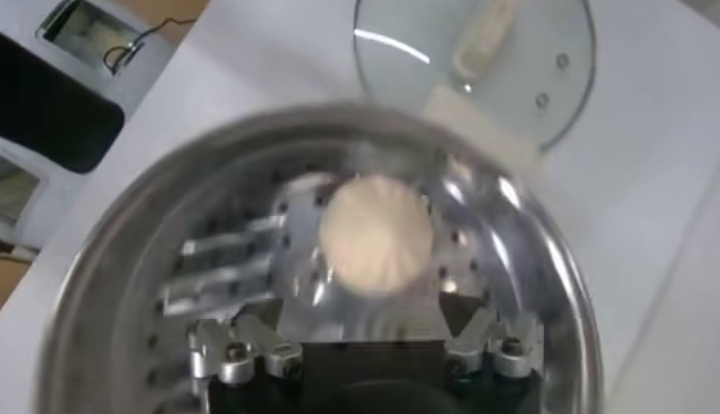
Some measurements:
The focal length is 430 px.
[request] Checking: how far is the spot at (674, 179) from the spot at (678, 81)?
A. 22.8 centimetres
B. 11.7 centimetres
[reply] B
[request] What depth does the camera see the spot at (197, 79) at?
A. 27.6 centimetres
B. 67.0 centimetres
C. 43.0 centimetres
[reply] C
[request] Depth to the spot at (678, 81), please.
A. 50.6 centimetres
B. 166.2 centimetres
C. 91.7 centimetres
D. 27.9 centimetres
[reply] A
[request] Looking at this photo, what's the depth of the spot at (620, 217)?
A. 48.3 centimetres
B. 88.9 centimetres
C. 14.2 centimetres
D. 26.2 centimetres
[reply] A
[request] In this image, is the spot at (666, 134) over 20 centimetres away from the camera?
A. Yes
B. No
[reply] A
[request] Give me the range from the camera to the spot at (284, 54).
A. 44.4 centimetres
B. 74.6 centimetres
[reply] A
